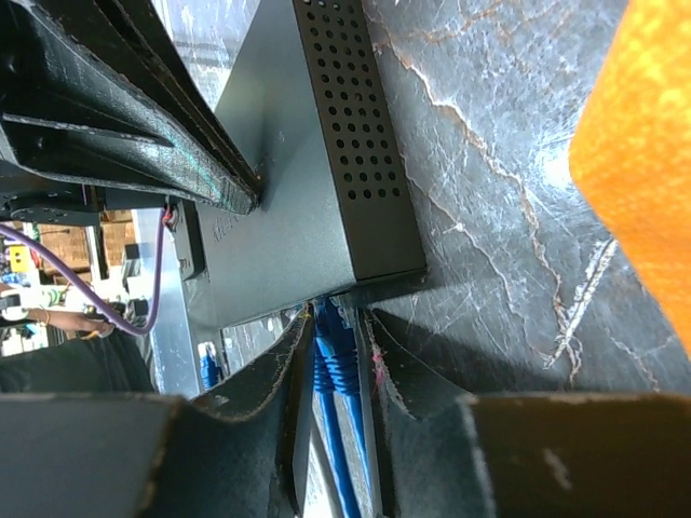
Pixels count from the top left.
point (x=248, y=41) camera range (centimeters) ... 15.1
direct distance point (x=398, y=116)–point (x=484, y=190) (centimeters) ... 3.9
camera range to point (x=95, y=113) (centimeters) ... 13.6
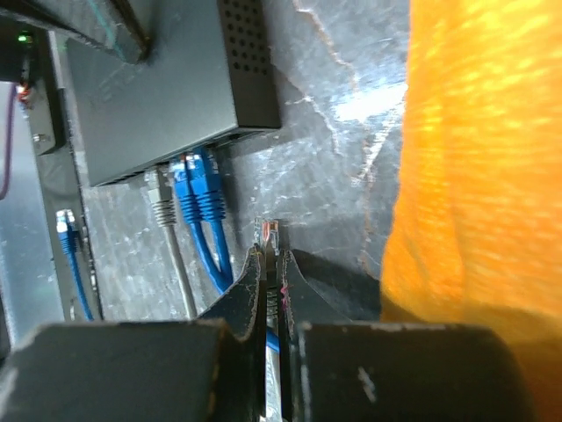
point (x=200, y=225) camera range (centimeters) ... 17.5
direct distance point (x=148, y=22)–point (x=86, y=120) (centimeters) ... 9.7
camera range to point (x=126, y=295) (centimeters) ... 28.7
